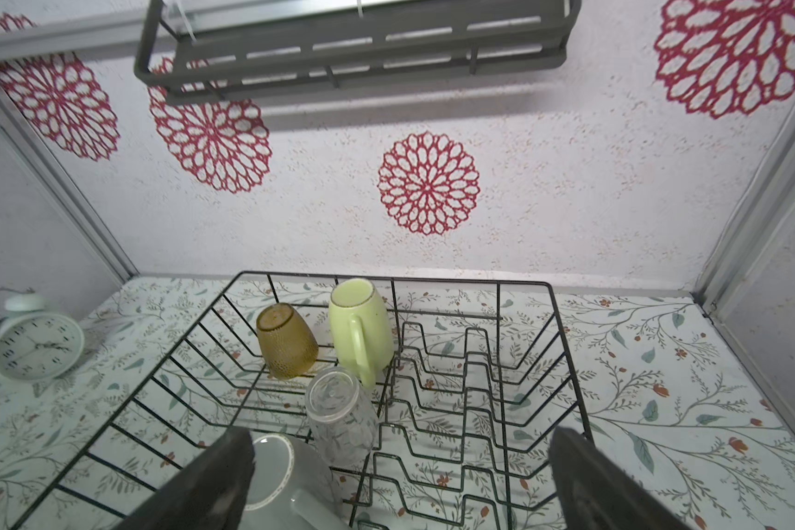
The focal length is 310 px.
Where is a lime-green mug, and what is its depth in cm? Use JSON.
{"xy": [358, 313], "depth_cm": 37.5}
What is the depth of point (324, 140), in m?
0.509
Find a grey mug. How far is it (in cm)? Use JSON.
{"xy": [290, 522], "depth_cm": 24.0}
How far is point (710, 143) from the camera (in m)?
0.414
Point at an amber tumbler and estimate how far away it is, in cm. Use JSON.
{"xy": [287, 340], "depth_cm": 41.4}
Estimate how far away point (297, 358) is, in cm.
42.8
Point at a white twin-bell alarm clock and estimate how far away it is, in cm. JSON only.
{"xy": [52, 335], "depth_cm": 50.1}
